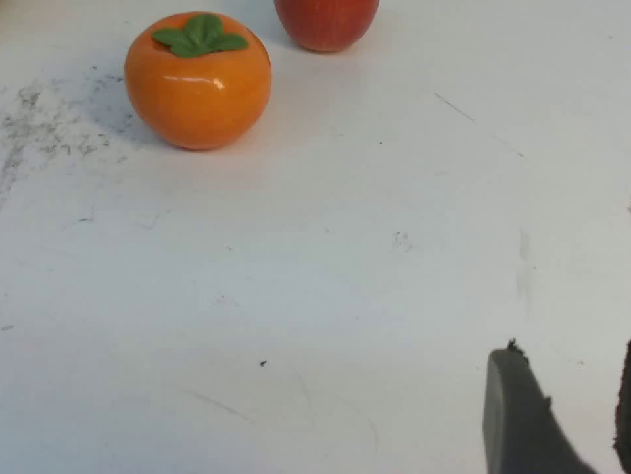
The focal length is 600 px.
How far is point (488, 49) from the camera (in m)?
0.50
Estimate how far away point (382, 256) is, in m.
0.31
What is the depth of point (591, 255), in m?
0.33
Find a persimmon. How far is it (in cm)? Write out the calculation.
Location: (197, 86)
Opposite edges: (148, 27), (250, 128)
Size in pixels = √((250 - 148)² + (128 - 27)²) = 144 px
Physical size ≈ 8.1 cm
Distance from the camera = focal length × physical size / size in pixels = 600 × 8.1 / 144 = 33.8 cm
